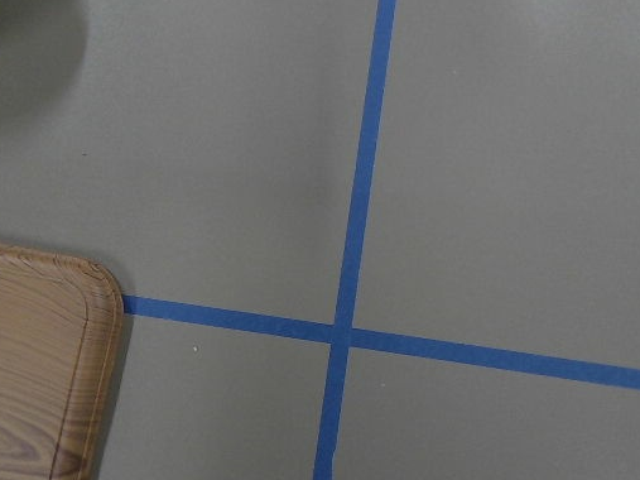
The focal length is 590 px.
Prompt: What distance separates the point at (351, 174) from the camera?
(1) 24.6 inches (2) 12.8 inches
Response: 2

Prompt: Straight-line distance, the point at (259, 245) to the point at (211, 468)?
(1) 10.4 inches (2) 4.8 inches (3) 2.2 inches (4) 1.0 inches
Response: 2

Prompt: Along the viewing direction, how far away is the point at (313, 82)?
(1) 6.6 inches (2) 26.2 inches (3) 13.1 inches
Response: 3

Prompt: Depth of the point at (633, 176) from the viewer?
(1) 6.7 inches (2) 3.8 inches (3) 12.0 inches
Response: 3

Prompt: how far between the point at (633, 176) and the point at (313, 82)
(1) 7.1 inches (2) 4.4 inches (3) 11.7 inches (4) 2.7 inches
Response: 1

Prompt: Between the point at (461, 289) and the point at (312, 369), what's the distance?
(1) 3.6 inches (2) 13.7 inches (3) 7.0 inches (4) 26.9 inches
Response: 1

